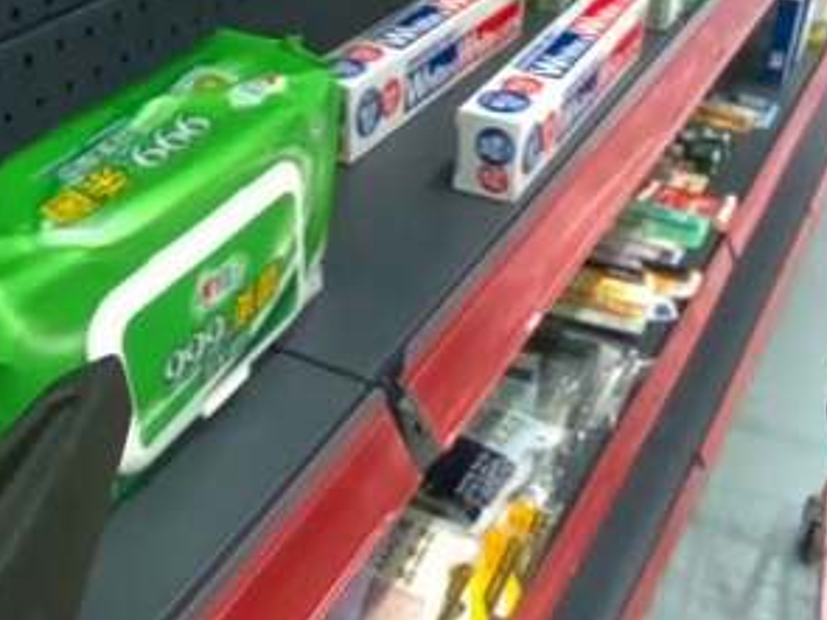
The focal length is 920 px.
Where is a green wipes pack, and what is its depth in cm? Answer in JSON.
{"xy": [127, 245], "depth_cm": 27.6}
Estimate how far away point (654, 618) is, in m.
1.36
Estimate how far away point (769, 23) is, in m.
1.40
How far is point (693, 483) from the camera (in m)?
1.39
